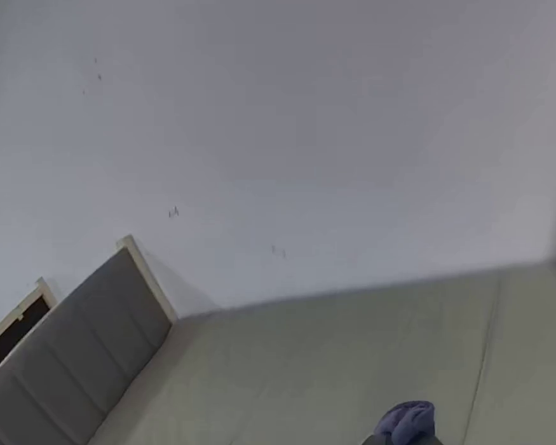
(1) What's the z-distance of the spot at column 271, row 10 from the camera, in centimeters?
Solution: 86.5cm.
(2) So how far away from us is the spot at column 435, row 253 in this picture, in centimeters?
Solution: 95.0cm.
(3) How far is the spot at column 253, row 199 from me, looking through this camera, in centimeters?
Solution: 110.9cm.
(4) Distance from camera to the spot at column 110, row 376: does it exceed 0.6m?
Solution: Yes.
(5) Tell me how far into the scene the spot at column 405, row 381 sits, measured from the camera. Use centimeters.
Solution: 66.0cm.
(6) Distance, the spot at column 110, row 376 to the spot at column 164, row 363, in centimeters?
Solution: 20.0cm.
